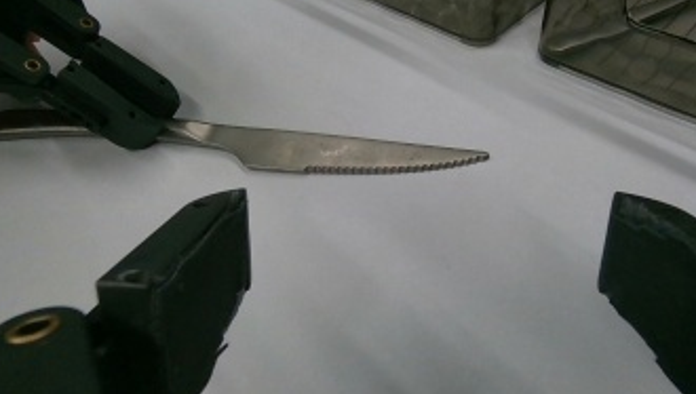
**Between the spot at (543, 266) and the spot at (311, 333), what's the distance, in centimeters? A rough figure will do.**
8

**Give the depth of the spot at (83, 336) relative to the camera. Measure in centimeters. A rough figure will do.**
6

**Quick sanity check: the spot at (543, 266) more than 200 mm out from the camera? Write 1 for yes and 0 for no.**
0

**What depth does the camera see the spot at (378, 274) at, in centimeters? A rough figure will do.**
15

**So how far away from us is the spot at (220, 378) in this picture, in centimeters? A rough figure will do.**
14

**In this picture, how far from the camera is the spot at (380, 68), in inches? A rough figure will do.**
9

